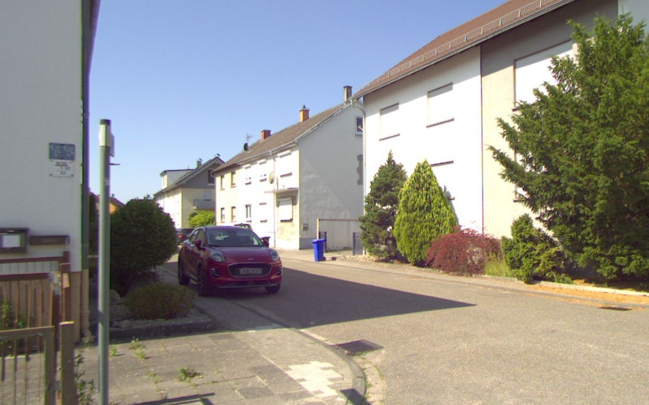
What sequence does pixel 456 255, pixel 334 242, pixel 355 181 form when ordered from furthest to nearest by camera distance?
pixel 355 181 > pixel 334 242 > pixel 456 255

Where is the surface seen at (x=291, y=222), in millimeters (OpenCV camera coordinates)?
(-1994, 1168, 32643)

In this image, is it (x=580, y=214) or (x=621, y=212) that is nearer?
(x=621, y=212)

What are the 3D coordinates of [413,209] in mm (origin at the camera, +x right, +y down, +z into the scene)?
(3040, 230, 17487)

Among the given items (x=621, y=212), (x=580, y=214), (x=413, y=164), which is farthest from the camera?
(x=413, y=164)

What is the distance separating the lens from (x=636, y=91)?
356 inches

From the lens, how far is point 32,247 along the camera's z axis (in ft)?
22.1

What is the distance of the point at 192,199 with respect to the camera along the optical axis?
65.4 meters

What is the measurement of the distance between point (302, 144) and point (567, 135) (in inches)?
889

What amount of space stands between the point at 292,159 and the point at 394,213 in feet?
46.0

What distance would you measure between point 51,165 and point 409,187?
497 inches

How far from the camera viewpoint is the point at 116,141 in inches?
158

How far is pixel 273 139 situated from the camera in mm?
40425

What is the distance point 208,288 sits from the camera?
11.5 meters

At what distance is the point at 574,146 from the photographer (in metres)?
10.1

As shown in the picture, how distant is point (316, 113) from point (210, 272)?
1134 inches

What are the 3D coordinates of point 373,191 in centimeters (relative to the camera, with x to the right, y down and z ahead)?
(188, -38, 1947)

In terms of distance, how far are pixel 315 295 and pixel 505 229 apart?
7.66 meters

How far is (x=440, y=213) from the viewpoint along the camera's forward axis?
56.9ft

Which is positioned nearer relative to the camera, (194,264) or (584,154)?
(584,154)

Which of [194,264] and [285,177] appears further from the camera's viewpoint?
[285,177]

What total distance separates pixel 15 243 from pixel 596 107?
376 inches

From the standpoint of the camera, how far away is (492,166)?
54.2 ft
